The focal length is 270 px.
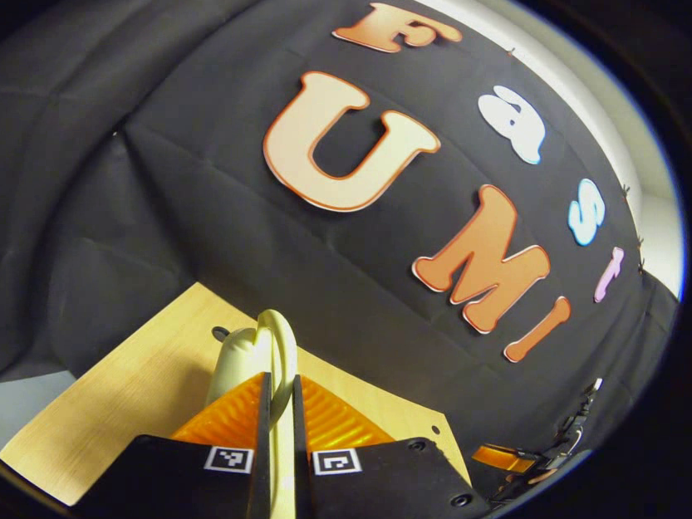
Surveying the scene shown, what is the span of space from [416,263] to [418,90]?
49.2cm

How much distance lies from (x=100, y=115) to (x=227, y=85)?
0.345 m

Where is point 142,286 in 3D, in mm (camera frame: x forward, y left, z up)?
(647, 627, -99)

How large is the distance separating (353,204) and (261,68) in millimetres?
467

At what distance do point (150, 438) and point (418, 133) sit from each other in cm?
67.7

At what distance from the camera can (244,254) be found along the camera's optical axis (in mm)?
664

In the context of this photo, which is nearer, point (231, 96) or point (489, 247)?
point (231, 96)

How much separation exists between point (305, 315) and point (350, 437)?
0.682 meters

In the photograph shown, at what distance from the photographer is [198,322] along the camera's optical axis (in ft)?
1.902

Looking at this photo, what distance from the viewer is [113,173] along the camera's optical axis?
48.6 centimetres

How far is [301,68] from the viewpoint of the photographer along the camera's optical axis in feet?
1.619

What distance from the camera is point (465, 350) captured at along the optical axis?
81.0 cm

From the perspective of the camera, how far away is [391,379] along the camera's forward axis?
87.5 centimetres

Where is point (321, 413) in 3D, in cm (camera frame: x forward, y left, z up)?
(10.0, 0.7, -7.7)

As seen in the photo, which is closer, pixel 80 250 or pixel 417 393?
pixel 80 250

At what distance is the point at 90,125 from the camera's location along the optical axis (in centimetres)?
33.9

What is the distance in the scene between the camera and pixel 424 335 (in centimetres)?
77.5

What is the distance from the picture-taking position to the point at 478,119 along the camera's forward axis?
1.746 feet

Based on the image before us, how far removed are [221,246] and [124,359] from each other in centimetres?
41.9

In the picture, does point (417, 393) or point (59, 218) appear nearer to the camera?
point (59, 218)

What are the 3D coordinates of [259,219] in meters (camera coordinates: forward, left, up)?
(0.623, 0.210, 0.113)
